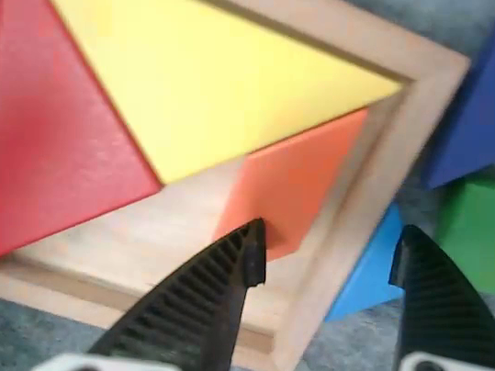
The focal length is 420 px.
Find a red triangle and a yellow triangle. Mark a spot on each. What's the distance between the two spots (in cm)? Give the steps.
Red triangle: pixel (69, 162), depth ≈ 12.0 cm
Yellow triangle: pixel (208, 86), depth ≈ 11.1 cm
Offset in the image plane ≈ 4.6 cm
Depth offset = 12.0 - 11.1 = 0.9 cm
Distance = √(offset in the image plane² + depth offset²) = √(4.6² + 0.9²) = 4.7 cm
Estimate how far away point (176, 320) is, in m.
0.087
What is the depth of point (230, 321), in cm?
9.9
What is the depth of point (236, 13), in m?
0.105
